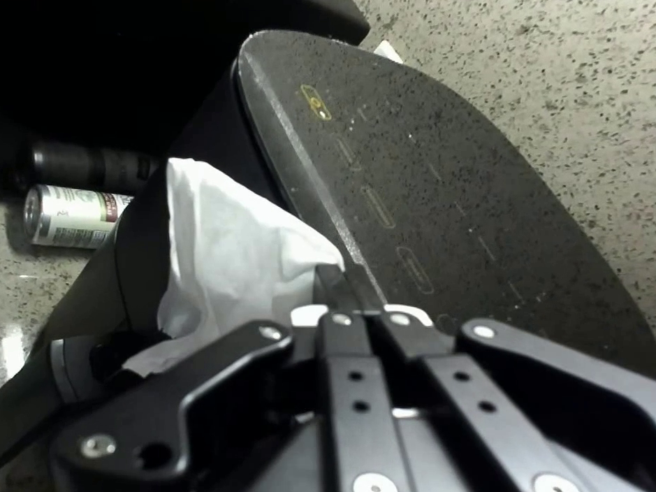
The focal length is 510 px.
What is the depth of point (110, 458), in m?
0.080
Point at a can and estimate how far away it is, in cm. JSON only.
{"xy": [70, 215], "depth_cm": 44.4}
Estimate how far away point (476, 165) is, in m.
0.316
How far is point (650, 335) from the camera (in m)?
0.304
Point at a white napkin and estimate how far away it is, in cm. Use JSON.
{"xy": [246, 250], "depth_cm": 16.9}
